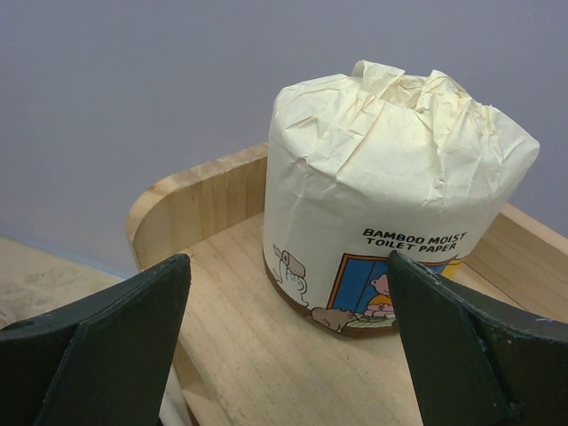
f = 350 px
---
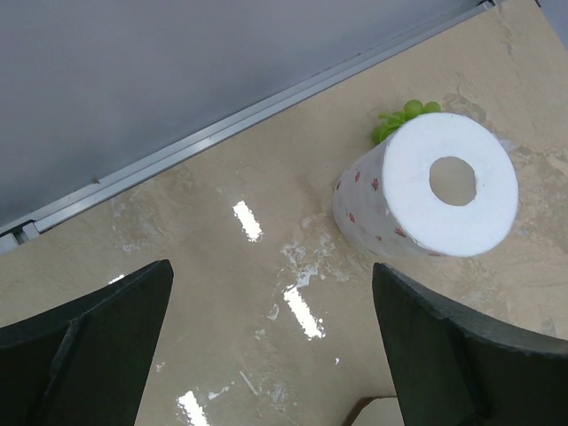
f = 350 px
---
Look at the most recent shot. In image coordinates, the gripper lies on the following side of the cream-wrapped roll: left.
